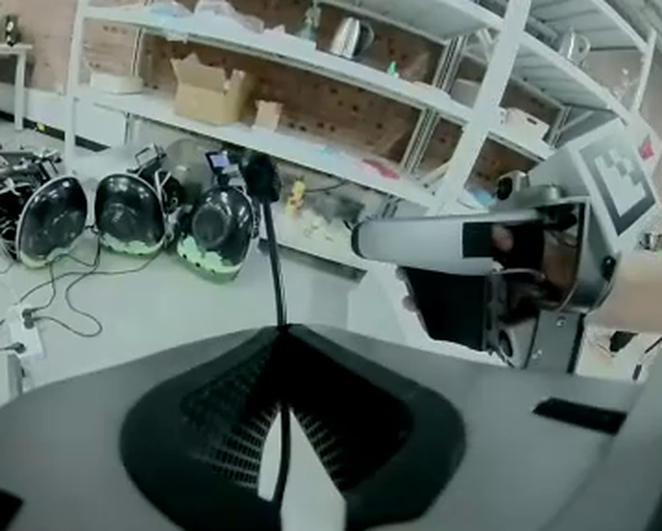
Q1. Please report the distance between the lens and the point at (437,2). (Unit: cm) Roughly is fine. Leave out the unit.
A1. 81

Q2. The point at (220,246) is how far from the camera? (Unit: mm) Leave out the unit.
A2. 1063

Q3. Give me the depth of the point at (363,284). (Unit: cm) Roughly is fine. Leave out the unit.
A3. 127

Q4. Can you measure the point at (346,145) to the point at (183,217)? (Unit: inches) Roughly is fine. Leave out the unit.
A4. 45

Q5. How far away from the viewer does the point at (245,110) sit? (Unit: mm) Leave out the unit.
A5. 1208

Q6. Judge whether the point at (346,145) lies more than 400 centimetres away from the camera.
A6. no

